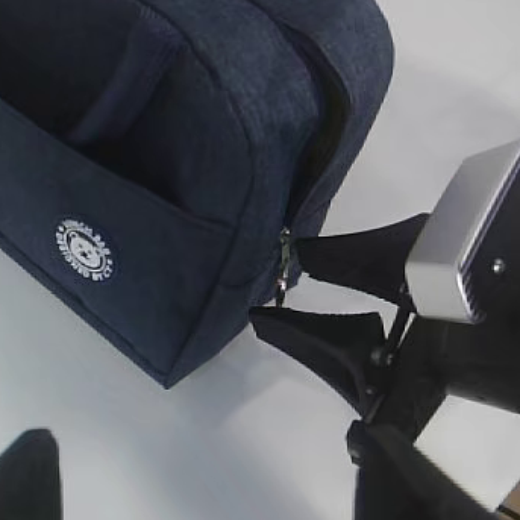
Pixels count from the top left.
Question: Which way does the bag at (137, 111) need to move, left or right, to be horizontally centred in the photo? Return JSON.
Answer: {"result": "right"}

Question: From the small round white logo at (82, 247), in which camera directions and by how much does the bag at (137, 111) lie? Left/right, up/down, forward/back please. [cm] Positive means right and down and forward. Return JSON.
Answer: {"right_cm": 3.2, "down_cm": -4.9, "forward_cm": -7.2}

